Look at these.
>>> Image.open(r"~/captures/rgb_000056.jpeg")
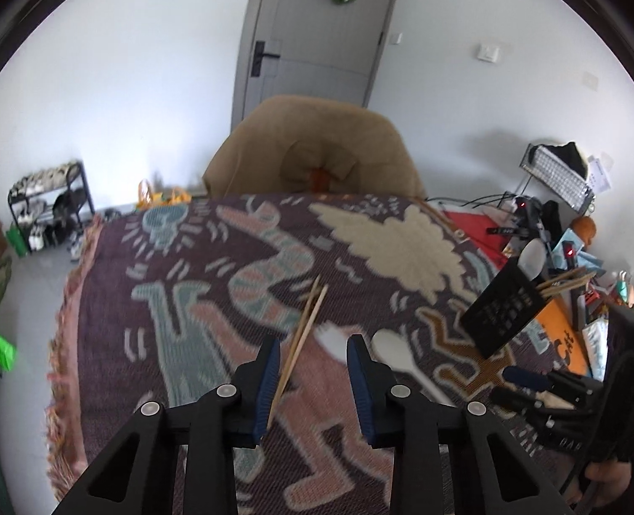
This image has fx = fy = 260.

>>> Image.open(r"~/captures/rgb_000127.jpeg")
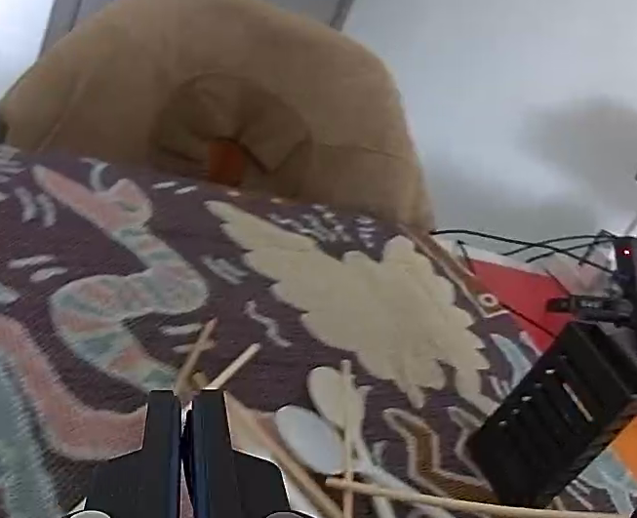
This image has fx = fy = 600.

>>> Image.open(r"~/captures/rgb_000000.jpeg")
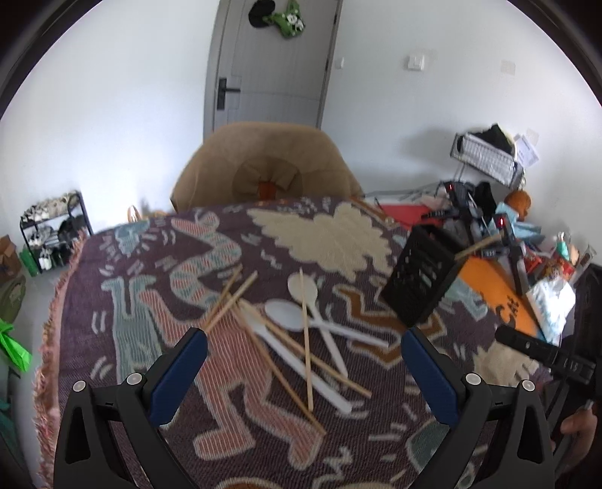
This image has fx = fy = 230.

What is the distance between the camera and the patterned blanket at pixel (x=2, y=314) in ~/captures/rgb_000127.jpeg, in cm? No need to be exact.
31 centimeters.

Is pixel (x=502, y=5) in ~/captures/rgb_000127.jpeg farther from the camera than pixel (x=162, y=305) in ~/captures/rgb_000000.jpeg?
Yes.

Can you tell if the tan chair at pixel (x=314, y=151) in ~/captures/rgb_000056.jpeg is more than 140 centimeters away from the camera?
No.

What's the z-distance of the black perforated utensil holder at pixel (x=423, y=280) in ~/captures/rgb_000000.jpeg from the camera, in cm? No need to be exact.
26 centimeters.

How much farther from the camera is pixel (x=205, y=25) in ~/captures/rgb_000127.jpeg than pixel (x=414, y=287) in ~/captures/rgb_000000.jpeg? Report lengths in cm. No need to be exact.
46 centimeters.

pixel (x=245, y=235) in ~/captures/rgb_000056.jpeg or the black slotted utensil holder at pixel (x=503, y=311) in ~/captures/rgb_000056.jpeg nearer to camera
The black slotted utensil holder at pixel (x=503, y=311) in ~/captures/rgb_000056.jpeg.

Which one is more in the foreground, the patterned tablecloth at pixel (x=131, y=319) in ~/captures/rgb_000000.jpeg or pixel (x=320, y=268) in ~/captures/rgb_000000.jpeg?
The patterned tablecloth at pixel (x=131, y=319) in ~/captures/rgb_000000.jpeg.

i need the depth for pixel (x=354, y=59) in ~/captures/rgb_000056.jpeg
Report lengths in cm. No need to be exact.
129 centimeters.

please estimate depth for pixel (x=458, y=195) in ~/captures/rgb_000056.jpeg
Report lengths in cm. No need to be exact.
103 centimeters.

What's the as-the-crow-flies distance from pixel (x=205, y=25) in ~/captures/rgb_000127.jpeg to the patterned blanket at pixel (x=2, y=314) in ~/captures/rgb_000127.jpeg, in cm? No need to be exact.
54 centimeters.

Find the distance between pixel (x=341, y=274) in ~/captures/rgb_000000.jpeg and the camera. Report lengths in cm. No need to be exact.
35 centimeters.

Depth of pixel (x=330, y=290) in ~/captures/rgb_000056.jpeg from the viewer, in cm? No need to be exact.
32 centimeters.

